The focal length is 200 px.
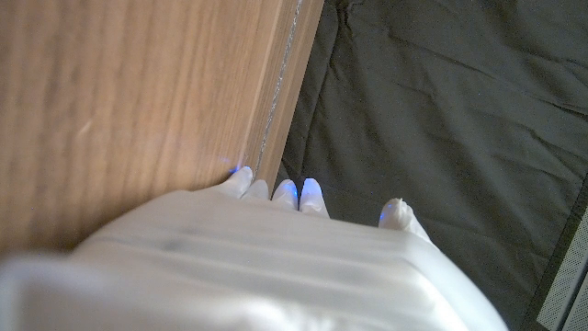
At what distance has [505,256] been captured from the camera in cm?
55.7

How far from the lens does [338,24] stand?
0.506m

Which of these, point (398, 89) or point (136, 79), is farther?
point (398, 89)

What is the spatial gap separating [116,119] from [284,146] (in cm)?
46.2

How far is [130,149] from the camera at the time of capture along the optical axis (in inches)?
2.98

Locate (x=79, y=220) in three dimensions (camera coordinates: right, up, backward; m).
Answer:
(-0.069, -0.014, -0.065)

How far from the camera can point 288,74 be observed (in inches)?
12.36

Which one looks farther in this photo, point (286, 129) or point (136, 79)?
point (286, 129)

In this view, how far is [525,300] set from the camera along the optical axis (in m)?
0.568

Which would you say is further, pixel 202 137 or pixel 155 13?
pixel 202 137

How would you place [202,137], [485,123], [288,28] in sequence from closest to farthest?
1. [202,137]
2. [288,28]
3. [485,123]

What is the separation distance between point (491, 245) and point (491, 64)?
1.425 feet

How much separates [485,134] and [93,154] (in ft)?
2.368

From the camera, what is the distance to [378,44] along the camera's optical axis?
0.510 meters

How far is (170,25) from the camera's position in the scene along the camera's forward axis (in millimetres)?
77

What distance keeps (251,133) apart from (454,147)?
55.4 cm

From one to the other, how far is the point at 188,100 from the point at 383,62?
0.541 metres

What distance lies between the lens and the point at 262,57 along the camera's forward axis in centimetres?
18.3

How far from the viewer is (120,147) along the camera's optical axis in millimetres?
72

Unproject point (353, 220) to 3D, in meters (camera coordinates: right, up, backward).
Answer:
(0.151, -0.120, -0.556)

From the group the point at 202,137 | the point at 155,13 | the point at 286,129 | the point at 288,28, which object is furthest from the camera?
the point at 286,129

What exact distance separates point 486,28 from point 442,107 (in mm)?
199

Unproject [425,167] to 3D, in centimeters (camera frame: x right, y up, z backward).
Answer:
(33.6, 1.1, -53.8)
